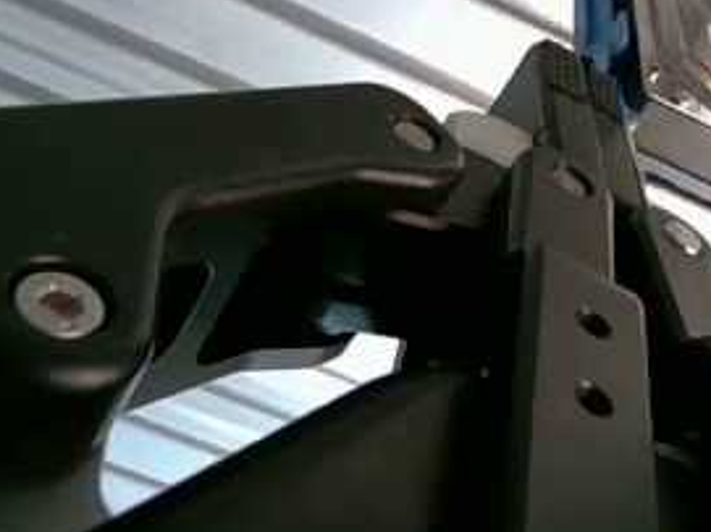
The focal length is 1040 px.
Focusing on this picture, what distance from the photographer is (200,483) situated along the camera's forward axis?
0.074 meters

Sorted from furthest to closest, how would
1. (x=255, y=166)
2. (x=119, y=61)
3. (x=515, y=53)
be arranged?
(x=119, y=61), (x=515, y=53), (x=255, y=166)

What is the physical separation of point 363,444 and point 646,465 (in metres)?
0.022

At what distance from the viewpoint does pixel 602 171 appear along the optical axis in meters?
0.132

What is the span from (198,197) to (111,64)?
33.2cm

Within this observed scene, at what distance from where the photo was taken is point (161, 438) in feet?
1.754

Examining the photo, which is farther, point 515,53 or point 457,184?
point 515,53

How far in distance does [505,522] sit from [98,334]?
31 millimetres

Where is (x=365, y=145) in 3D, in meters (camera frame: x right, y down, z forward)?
(0.001, -0.013, 0.109)

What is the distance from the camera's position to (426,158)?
0.372 feet

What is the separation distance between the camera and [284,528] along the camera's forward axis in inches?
2.84

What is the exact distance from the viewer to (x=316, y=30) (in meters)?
0.383

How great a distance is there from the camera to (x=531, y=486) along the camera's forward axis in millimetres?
73

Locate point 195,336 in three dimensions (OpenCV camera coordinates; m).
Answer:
(-0.015, 0.007, 0.102)

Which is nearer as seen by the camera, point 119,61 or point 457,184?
point 457,184

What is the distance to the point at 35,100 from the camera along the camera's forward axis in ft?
1.387

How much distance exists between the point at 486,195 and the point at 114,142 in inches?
1.84

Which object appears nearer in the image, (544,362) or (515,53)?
(544,362)

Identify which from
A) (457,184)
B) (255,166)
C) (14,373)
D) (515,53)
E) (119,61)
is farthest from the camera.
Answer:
(119,61)

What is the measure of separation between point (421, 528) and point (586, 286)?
33mm

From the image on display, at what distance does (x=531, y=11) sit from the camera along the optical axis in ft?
1.197

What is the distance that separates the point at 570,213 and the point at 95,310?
0.190 ft

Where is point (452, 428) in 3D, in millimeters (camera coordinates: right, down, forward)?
(8, 13, 87)
